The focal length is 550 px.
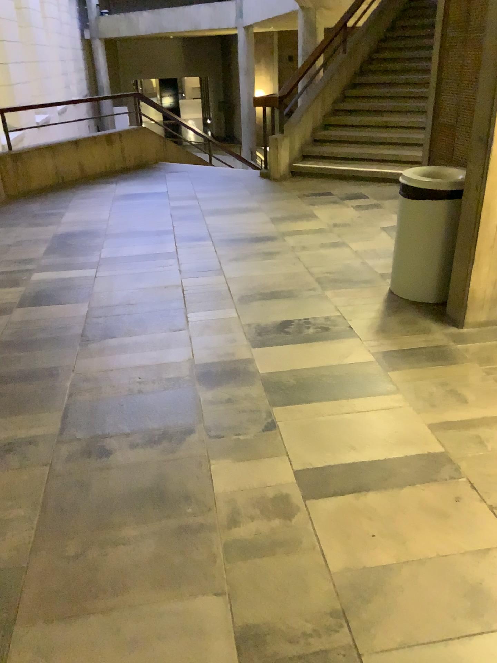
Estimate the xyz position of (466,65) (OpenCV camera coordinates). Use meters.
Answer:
(1.26, -1.50, 3.17)

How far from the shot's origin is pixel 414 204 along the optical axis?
3.16m

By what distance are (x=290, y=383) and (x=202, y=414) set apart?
454 mm

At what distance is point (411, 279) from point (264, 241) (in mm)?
1511

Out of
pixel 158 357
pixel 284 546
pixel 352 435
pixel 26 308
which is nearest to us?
pixel 284 546

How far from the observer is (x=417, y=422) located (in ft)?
7.47

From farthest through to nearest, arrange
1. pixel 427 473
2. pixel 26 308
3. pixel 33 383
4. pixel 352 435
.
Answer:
pixel 26 308 → pixel 33 383 → pixel 352 435 → pixel 427 473

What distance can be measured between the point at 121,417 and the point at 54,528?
63 centimetres

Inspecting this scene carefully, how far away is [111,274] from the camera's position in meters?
3.96

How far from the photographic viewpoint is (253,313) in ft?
10.8

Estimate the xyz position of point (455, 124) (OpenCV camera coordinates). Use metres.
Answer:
(1.28, -1.23, 3.37)

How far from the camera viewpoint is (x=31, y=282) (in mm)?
3883

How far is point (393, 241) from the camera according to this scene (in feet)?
11.1

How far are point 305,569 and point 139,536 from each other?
55 cm

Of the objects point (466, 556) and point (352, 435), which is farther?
point (352, 435)

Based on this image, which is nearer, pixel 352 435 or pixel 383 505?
pixel 383 505

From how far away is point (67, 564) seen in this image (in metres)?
1.69

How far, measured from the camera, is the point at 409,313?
323cm

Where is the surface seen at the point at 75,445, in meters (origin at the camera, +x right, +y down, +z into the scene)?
(-0.70, 0.49, 2.22)

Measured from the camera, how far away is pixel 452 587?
62.0 inches

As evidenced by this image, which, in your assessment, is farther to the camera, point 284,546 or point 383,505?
point 383,505

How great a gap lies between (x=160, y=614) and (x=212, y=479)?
1.80ft

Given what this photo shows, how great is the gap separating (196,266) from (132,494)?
2321mm
